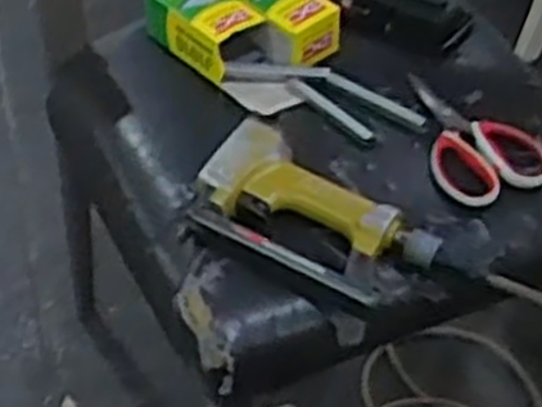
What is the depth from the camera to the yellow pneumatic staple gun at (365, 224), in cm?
82.1
